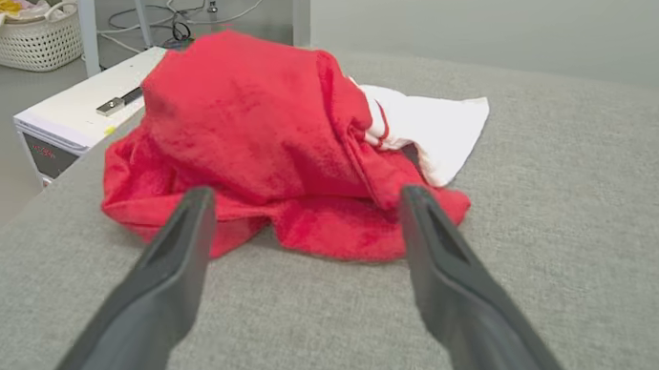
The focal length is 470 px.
**Which one is more distant from the lens: the garment at [259, 129] or the laundry basket at [35, 34]?**
the laundry basket

**What's the camera's distance to pixel [475, 312]?**
7.4 cm

**What's the camera's distance to pixel [363, 64]?**
44.6 cm

